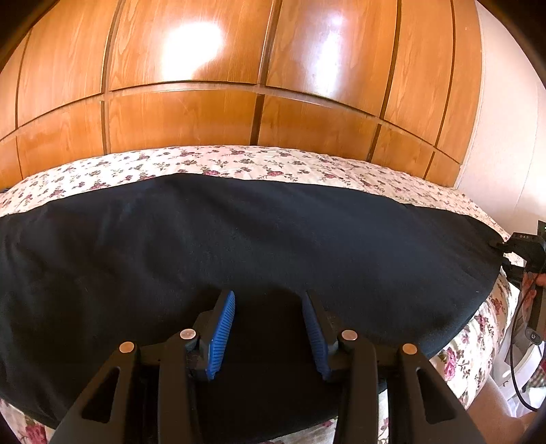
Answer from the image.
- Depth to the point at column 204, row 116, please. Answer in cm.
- 41.9 cm
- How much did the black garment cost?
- I can't tell its price from a photo.
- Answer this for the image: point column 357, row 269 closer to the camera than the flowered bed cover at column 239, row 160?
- Yes
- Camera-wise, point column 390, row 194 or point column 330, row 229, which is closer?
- Point column 330, row 229
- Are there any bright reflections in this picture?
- Yes, on the shiny wood.
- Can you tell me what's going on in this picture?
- A gripper with dark fingers reaches toward a black garment spread out on a flower-patterned cover, with glossy wooden panels behind it and part of another gripper at the right.
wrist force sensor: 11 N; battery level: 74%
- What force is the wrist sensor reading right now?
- 11 N
